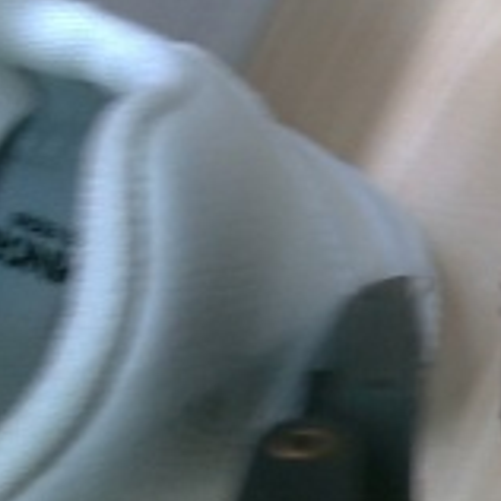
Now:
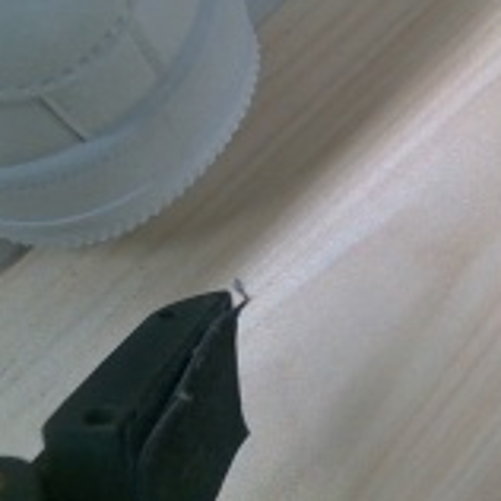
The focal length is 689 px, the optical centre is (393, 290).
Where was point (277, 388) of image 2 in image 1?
hidden
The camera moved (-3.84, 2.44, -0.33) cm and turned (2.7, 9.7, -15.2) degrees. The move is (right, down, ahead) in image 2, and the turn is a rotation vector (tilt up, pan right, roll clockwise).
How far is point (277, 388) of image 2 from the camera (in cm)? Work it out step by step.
Same point in image 1: hidden, so can't triangulate
Depth by eye ≈ 16.5 cm
